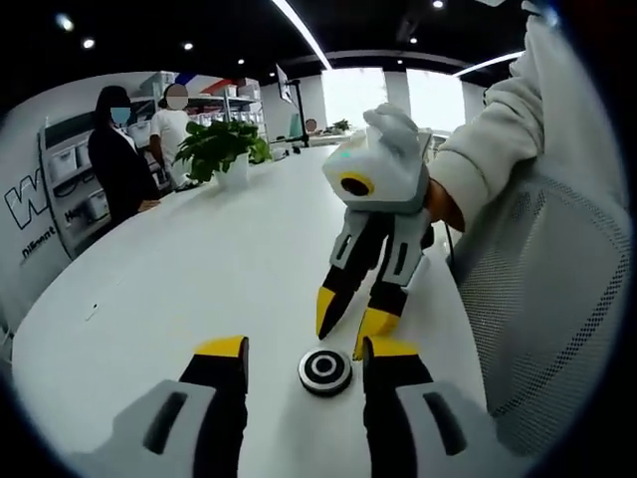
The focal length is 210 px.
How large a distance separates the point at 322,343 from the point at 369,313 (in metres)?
0.061

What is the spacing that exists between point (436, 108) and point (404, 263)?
587.3 cm

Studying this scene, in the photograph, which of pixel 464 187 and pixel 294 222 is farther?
pixel 294 222

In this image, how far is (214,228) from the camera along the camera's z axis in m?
0.447

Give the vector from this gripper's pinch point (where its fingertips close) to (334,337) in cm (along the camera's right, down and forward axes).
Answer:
(1.7, 3.3, 7.4)

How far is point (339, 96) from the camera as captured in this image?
4.360 m

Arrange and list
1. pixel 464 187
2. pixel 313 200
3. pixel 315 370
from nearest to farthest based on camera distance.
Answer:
pixel 315 370
pixel 464 187
pixel 313 200

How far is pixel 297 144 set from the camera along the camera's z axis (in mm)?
1926

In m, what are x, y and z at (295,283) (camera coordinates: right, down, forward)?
(-0.024, 0.051, 0.265)

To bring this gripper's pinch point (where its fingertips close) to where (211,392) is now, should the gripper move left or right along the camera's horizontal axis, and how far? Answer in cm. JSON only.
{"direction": "left", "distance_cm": 4.0}

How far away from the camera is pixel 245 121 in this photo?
68.0cm

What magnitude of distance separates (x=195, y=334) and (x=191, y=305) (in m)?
0.054

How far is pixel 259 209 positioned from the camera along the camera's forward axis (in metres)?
0.510

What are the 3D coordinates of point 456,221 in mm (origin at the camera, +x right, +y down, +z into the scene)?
(161, -24, 198)

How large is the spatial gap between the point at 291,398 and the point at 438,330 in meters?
0.154

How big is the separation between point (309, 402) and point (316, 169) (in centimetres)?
82.3

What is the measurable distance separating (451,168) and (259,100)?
4.596 metres

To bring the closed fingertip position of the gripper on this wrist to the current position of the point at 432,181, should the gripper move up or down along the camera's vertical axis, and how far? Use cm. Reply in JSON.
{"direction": "up", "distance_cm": 12.0}

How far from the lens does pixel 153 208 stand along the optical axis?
0.765 m

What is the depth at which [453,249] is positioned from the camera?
0.263 meters

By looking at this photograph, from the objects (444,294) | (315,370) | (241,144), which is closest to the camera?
(315,370)

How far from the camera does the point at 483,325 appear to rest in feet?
0.544

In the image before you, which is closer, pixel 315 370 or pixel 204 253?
pixel 315 370

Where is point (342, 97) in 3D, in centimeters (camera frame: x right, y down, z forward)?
(73.2, -367.0, 435.6)

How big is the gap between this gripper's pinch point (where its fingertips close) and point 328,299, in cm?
7.3

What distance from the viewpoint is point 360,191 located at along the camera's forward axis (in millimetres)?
158

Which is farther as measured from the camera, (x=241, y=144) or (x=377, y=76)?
(x=377, y=76)
